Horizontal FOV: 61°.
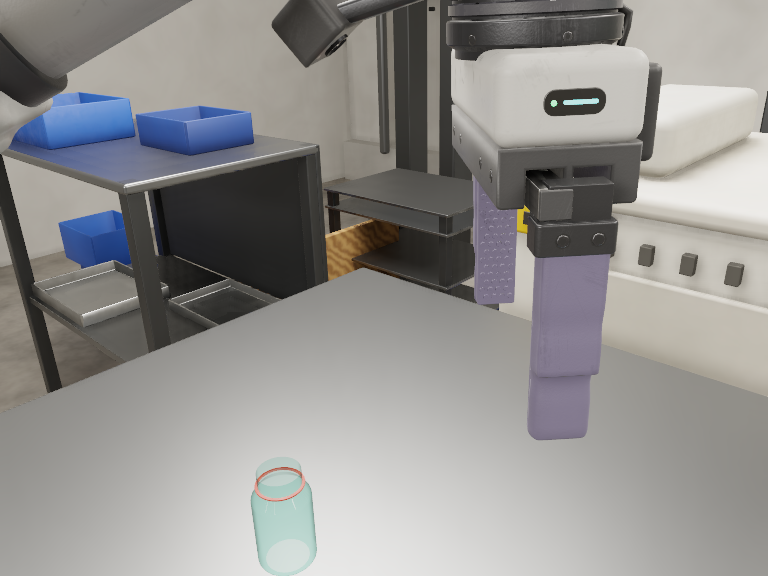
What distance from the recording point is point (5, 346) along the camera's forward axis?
10.193 ft

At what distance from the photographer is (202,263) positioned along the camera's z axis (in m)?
2.739

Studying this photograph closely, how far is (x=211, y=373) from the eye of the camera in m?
1.112

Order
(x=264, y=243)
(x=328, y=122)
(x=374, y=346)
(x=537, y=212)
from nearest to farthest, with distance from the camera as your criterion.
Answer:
(x=537, y=212)
(x=374, y=346)
(x=264, y=243)
(x=328, y=122)

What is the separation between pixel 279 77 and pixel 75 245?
9.251 feet

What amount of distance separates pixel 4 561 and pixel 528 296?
1.127 meters

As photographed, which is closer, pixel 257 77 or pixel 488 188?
pixel 488 188

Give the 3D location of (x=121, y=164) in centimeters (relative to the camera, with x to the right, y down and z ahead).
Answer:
(-74.3, -34.9, 182.7)

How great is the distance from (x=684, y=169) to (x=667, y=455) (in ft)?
2.535

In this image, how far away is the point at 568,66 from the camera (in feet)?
0.634

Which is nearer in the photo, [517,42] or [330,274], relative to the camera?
[517,42]

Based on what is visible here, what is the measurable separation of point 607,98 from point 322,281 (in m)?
2.016

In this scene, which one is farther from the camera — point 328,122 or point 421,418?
point 328,122

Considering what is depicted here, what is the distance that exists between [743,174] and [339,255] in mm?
1771

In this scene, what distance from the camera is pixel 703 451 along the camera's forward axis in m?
0.881

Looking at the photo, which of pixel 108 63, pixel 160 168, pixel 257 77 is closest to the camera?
pixel 160 168

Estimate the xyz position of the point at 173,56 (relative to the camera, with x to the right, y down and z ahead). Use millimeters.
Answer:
(-1506, -1656, 4621)

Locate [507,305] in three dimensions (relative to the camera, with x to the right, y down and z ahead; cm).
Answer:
(29.8, 4.2, 155.6)

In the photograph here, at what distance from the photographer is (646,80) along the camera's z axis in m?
0.197

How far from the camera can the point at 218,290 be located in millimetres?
2486

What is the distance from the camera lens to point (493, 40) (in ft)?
0.716

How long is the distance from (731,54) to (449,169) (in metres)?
1.747

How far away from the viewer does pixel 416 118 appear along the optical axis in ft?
14.721
